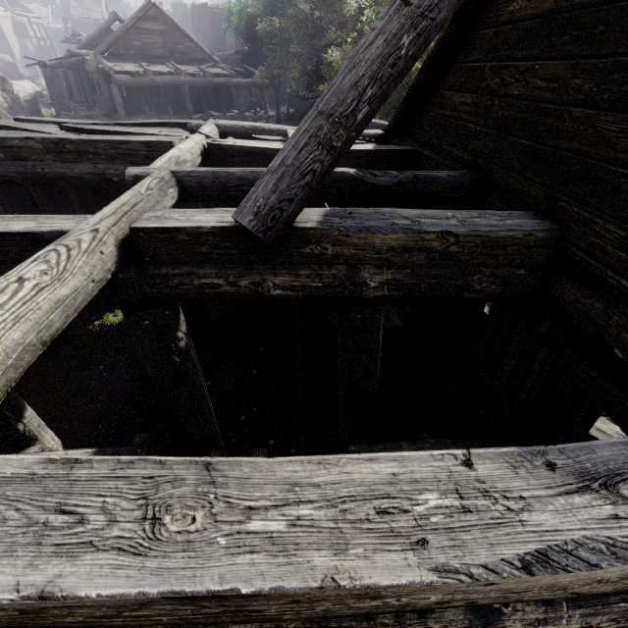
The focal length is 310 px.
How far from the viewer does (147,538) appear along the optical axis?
3.14ft

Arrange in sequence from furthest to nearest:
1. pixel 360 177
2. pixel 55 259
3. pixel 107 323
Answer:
pixel 107 323 → pixel 360 177 → pixel 55 259

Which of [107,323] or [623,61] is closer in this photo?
[623,61]

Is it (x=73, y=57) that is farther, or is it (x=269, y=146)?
(x=73, y=57)

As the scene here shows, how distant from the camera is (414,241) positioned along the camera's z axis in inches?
118

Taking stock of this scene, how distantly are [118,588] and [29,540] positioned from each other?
12.4 inches

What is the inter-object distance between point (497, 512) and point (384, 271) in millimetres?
2305

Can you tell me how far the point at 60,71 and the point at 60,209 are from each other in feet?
135

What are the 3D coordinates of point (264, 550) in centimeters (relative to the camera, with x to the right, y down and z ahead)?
(-15, 73, 96)

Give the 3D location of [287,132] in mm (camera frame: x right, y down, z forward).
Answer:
(-657, -4410, 7648)

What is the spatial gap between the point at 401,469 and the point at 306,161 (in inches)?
90.0

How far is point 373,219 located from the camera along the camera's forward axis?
3.03 m

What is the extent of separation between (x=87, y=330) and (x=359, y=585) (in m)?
10.7

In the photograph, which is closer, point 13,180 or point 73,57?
point 13,180

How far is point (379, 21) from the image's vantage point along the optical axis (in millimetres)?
2549

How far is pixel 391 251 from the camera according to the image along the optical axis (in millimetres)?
3031

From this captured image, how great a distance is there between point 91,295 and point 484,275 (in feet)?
11.5

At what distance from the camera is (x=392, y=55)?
2.51 m

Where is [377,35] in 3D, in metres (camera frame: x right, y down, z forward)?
(0.50, -2.21, 2.50)

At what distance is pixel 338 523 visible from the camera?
1.04 metres

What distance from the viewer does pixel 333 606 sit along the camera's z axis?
1.04 metres

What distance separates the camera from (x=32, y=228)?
2.67 m

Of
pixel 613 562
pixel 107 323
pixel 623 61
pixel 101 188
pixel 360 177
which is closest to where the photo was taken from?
pixel 613 562
